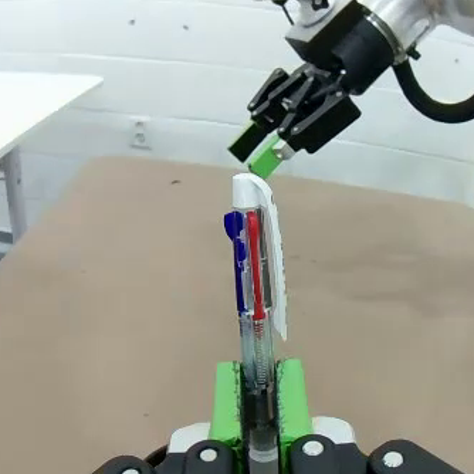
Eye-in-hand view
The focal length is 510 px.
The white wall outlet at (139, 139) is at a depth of 1770 mm.
